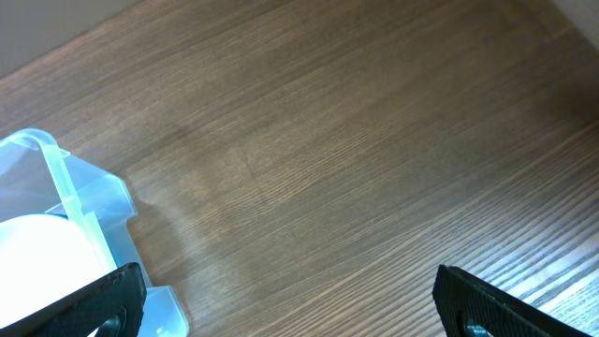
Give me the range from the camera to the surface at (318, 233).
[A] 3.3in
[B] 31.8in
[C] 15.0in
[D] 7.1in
C
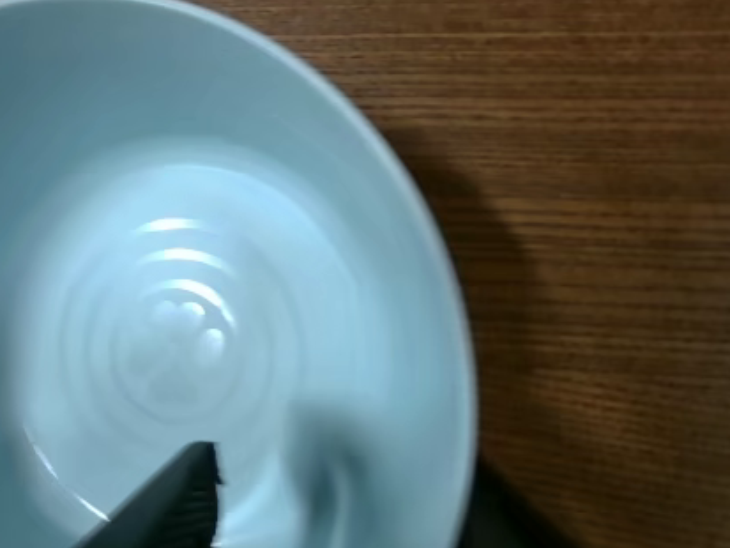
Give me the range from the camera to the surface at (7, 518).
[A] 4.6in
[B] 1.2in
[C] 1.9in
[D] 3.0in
A
